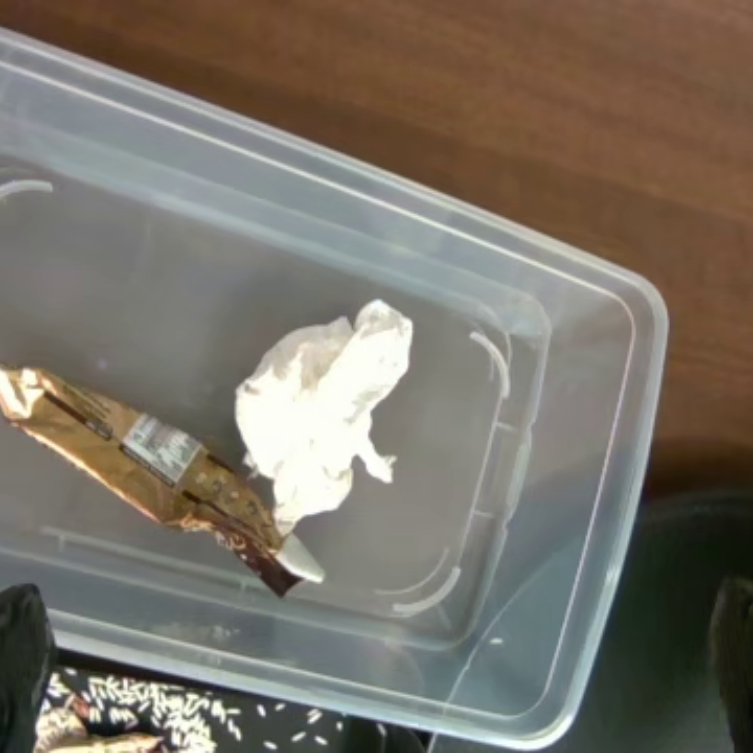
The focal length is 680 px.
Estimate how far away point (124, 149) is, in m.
0.30
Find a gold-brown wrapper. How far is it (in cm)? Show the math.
Position in the image: (130, 450)
Edges: (9, 366), (278, 551)
Size in pixels = sqrt((278 - 9)^2 + (551 - 366)^2) = 326 px
Real size ≈ 13.7 cm
Distance from the camera = focal length * real size / size in pixels = 680 * 13.7 / 326 = 28.6 cm
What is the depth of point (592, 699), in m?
0.36
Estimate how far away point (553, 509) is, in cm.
30.7
